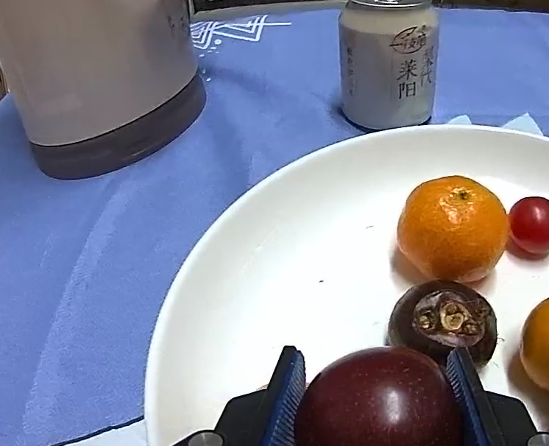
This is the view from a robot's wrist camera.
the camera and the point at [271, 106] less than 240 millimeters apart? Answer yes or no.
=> No.
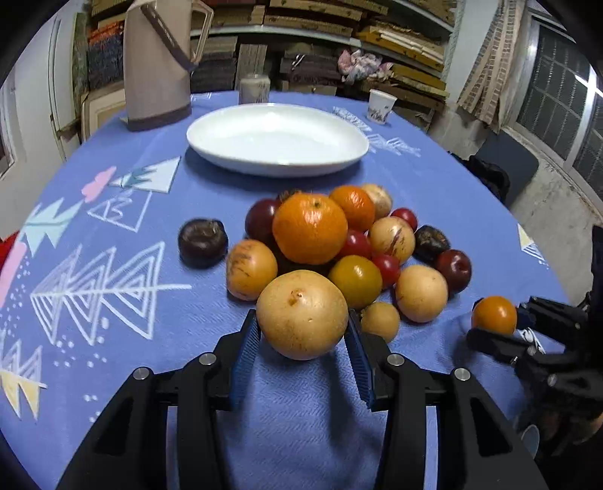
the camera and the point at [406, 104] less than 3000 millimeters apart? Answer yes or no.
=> Yes.
